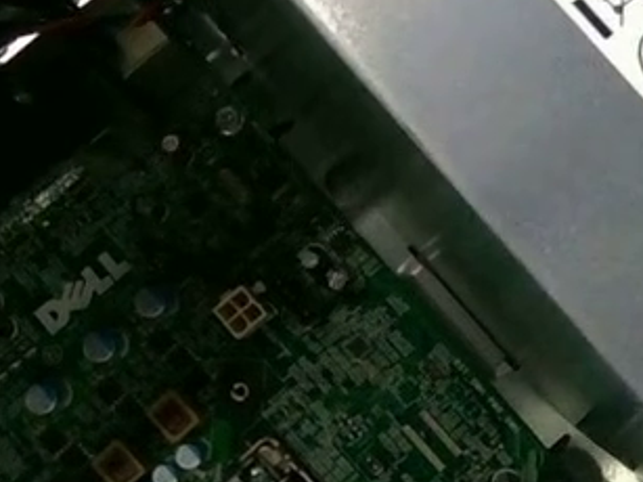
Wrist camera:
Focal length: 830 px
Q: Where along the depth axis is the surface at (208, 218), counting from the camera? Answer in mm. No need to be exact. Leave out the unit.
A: 224
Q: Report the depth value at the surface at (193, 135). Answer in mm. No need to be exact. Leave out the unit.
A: 226
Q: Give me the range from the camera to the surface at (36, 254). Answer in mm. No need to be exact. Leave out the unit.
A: 229
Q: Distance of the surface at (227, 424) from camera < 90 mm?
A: No.
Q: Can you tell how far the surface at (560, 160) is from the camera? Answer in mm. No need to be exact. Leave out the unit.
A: 75
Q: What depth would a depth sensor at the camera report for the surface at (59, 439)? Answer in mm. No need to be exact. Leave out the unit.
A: 223
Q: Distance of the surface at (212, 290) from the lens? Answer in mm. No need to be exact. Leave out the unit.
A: 223
